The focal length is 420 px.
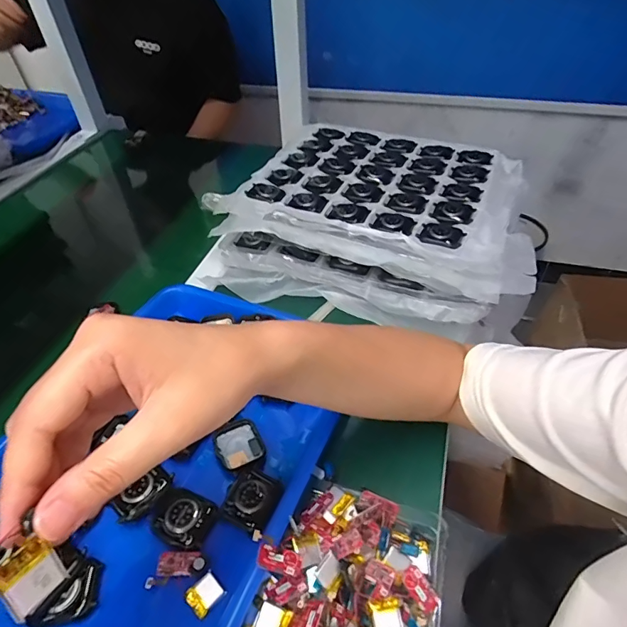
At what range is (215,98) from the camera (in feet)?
3.380

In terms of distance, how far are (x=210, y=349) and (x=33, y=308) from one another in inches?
33.54

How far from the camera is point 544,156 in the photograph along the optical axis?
37.27 inches

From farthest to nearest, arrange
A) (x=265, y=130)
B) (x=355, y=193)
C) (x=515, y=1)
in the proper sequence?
(x=265, y=130)
(x=355, y=193)
(x=515, y=1)

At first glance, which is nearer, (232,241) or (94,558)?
(94,558)

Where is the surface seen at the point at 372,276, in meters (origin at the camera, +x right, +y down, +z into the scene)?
(0.065, -0.041, 0.469)

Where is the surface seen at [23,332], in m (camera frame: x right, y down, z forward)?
(-0.570, 0.037, 0.836)

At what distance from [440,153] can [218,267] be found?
316 mm

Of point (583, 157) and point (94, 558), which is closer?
point (94, 558)

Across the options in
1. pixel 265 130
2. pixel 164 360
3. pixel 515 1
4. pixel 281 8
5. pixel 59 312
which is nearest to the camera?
pixel 164 360

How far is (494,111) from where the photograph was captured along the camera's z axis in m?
0.880

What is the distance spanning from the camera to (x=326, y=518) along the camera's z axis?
32.1cm

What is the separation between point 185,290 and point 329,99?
738 millimetres

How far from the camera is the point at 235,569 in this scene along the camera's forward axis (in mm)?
290

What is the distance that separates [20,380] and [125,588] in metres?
0.689

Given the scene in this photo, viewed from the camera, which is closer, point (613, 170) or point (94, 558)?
point (94, 558)

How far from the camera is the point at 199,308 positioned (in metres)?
0.466

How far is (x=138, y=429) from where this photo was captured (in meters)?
0.170

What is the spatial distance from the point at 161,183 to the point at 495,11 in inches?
37.71

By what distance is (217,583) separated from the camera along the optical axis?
281mm

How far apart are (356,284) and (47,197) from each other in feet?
3.106

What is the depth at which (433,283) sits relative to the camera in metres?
0.438

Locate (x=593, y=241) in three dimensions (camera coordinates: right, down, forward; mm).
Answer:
(770, -198, 1165)
